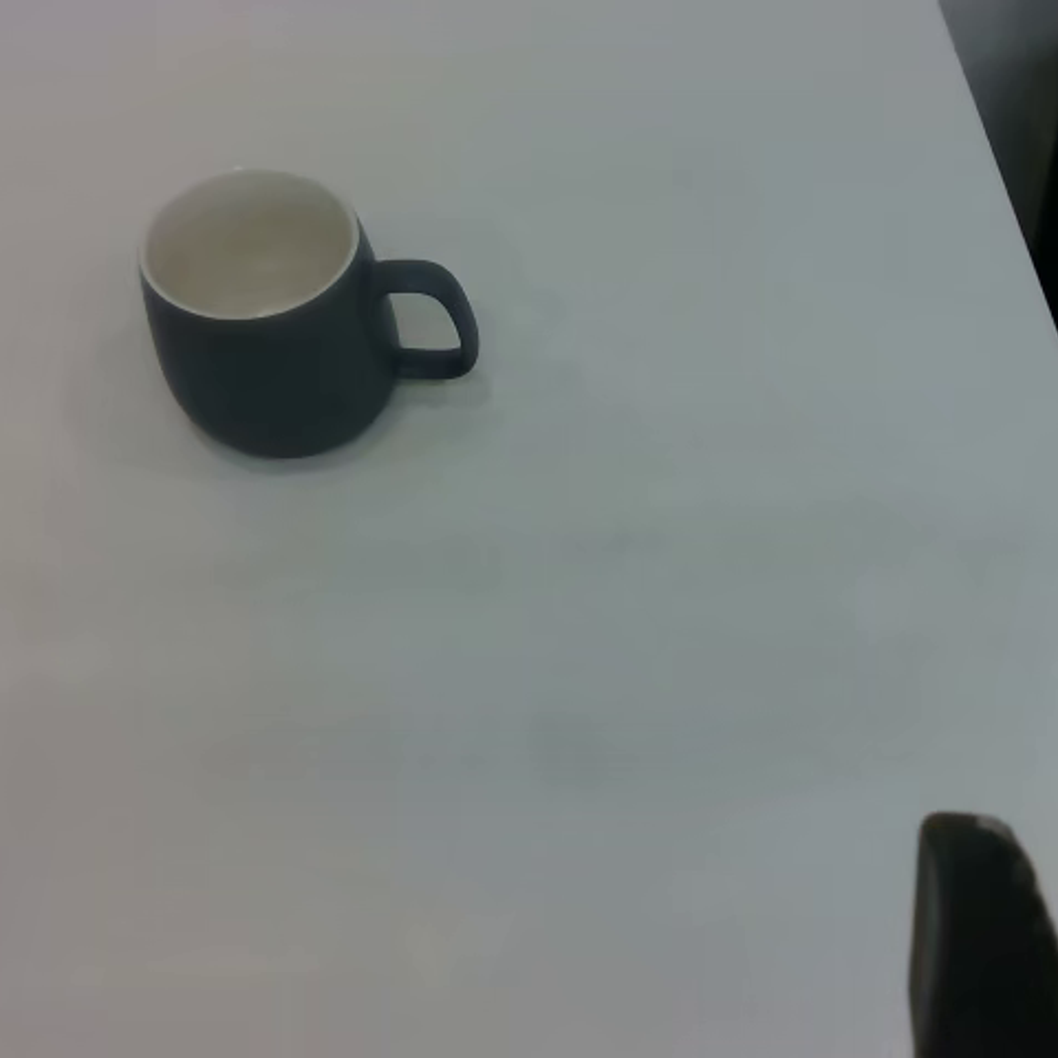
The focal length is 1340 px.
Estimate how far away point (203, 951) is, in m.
0.46
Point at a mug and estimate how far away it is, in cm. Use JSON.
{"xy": [272, 325], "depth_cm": 50.0}
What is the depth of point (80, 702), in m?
0.51
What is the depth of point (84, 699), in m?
0.51
